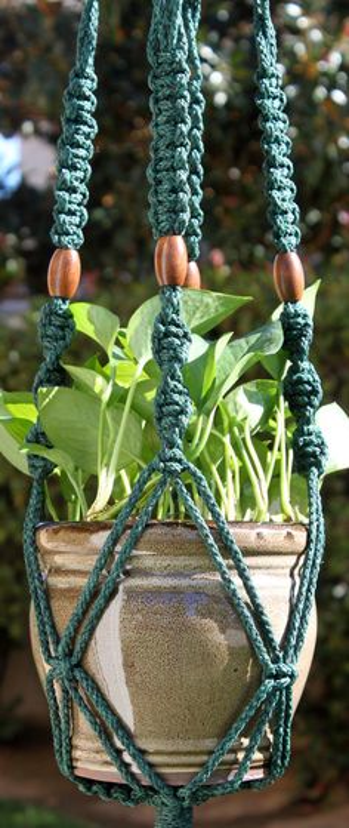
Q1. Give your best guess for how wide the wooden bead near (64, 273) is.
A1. ~1.9 centimeters

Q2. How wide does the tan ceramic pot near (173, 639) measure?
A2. ~16.1 centimeters

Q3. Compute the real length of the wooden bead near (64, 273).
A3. ~3.1 centimeters

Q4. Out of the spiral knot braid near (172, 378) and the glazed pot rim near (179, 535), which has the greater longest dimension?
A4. The glazed pot rim

